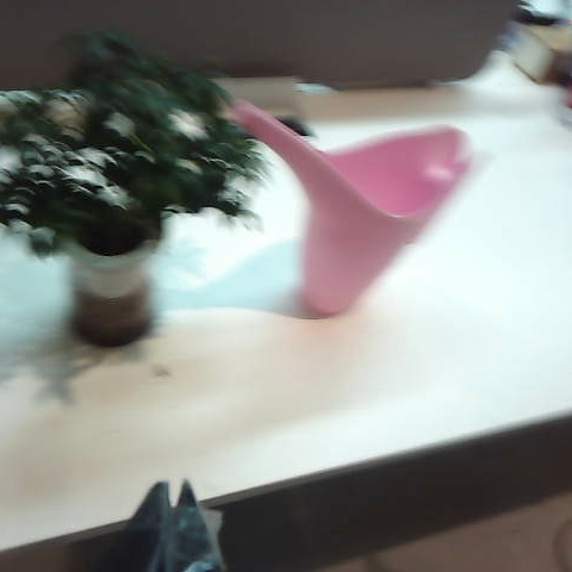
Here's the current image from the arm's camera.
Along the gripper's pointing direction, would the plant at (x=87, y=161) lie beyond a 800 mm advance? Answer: nope
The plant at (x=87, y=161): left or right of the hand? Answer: left
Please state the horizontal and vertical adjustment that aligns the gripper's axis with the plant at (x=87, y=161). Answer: 100 mm to the left, then 38 mm down
